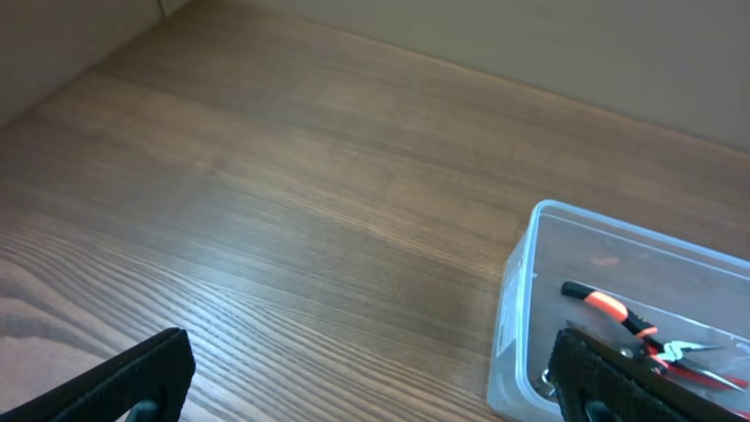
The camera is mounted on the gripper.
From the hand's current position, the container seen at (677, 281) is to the right.
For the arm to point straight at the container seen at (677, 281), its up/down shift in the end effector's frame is 15.5 cm down.
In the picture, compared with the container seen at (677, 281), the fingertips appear lower.
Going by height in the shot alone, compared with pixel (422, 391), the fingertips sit higher.
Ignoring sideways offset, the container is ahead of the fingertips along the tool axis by 23.6 cm.
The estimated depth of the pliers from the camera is 34.9 cm.
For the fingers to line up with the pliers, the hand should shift 27.0 cm right.
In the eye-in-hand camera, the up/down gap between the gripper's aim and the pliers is 20.4 cm down.
